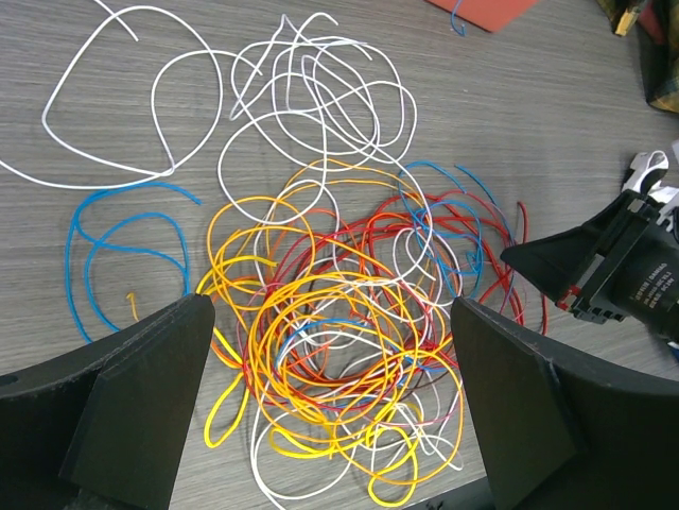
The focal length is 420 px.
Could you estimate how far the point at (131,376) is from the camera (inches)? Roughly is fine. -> 4 inches.
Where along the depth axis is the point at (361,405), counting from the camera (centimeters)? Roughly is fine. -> Around 33 centimeters.
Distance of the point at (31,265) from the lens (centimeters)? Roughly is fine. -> Maybe 25 centimeters.
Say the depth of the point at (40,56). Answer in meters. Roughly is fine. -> The depth is 0.26 meters.
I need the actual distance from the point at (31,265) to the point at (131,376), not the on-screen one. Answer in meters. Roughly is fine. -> Somewhere around 0.21 meters.
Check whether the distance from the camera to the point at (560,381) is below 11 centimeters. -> Yes.
